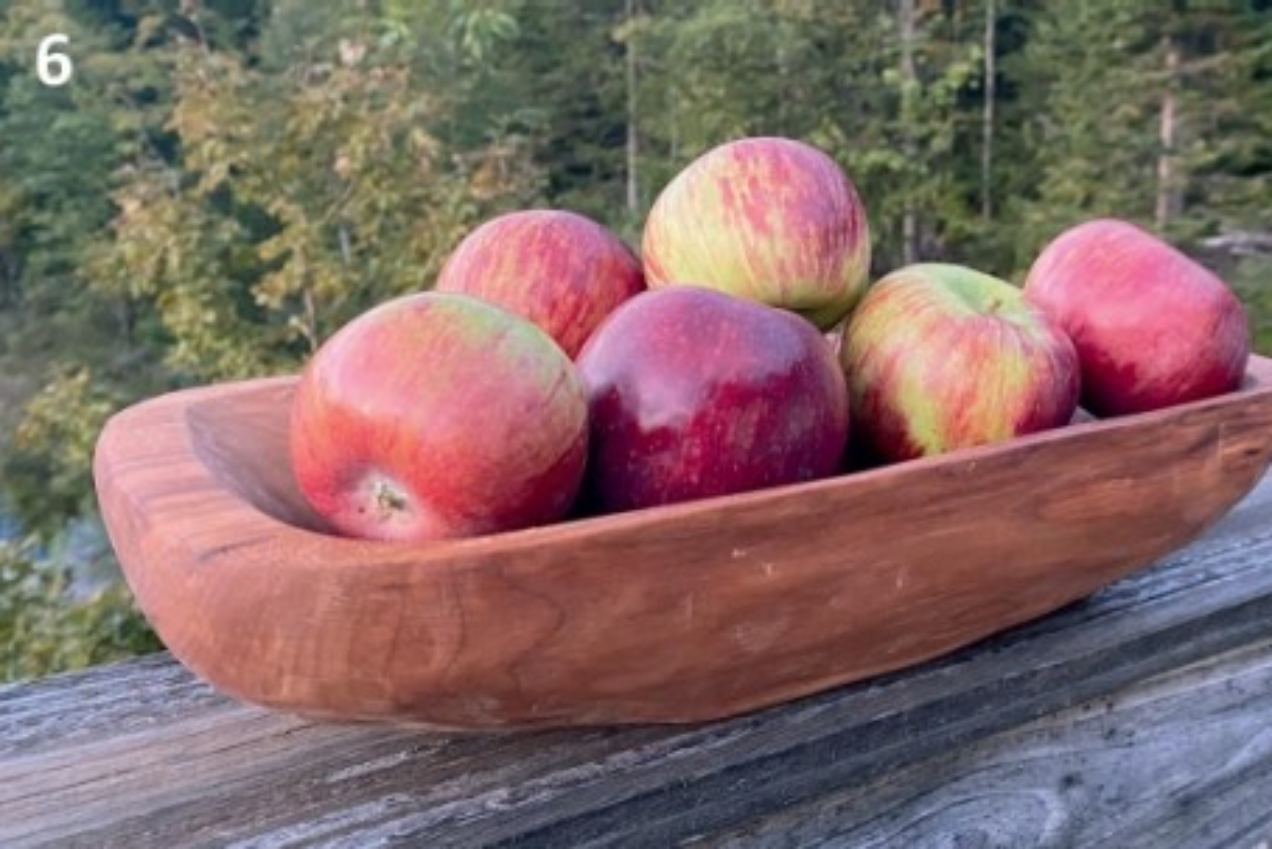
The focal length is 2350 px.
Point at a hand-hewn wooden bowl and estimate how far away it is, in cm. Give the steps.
Location: (643, 570)
Edges: (138, 595), (1264, 469)
Size in pixels = sqrt((1264 - 138)^2 + (595 - 469)^2) = 1133 px
Real size ≈ 32.7 cm
Distance = focal length * real size / size in pixels = 2350 * 32.7 / 1133 = 67.8 cm
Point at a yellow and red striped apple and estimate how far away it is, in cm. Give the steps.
Location: (438, 421)
Edges: (289, 427), (586, 418)
Size in pixels = sqrt((586 - 289)^2 + (427 - 418)^2) = 297 px
Real size ≈ 8.6 cm
Distance = focal length * real size / size in pixels = 2350 * 8.6 / 297 = 68.0 cm
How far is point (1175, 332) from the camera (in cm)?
82.1
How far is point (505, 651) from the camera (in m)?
0.641
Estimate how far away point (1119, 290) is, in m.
0.842
